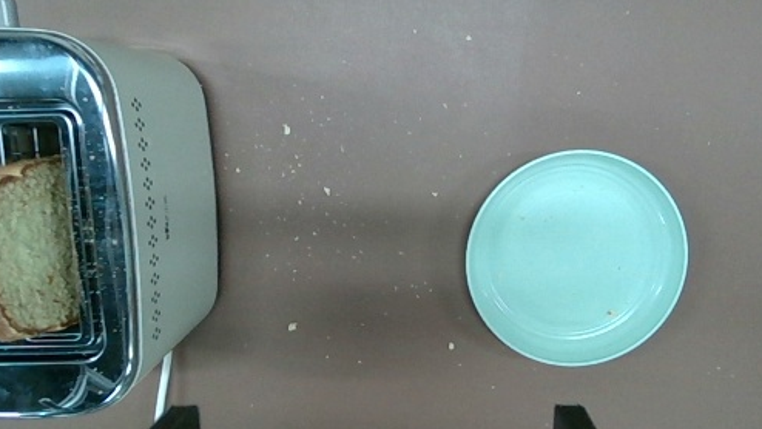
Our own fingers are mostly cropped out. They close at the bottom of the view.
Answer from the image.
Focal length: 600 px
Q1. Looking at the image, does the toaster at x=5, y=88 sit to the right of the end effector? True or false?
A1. false

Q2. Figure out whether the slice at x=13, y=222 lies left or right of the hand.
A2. left

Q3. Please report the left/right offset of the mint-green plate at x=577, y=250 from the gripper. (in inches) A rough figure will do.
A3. right: 6 in

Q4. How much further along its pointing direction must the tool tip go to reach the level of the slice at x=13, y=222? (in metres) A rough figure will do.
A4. 0.18 m

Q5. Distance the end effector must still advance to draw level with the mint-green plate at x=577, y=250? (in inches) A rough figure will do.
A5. 15 in

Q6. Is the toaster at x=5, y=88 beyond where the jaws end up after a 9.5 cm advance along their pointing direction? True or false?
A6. true

